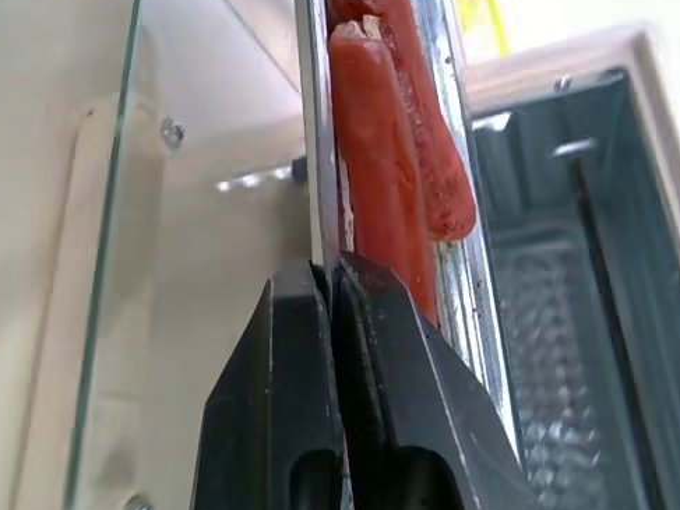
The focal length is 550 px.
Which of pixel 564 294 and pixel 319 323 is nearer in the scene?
pixel 319 323

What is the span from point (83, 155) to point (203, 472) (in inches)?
6.15

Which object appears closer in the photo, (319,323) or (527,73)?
(319,323)

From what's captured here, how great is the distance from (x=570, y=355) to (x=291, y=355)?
0.343m

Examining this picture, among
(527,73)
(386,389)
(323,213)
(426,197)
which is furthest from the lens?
(527,73)

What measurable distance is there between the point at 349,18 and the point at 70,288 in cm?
11.8

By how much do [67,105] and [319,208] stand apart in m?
0.138

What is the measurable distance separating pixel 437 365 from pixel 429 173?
7.7 centimetres

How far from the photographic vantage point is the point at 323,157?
0.101m

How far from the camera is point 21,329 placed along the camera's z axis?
16.4 centimetres

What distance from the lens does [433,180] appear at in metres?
0.138

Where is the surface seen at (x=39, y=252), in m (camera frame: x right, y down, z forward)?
(-0.099, -0.001, 0.173)

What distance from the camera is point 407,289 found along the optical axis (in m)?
0.078

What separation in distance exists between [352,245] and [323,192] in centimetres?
1.5

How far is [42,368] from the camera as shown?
0.164 metres

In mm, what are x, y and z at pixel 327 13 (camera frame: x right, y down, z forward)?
(-3, -55, 122)

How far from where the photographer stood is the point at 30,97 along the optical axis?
0.176 m

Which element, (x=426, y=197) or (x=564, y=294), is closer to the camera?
(x=426, y=197)

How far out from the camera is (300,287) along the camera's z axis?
8.0cm

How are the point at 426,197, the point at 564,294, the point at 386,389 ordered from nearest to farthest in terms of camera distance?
the point at 386,389 < the point at 426,197 < the point at 564,294

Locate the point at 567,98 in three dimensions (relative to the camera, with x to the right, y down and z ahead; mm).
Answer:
(109, -76, 270)

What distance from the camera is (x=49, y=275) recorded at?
0.574 ft

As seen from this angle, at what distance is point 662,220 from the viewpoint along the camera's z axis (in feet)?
0.812
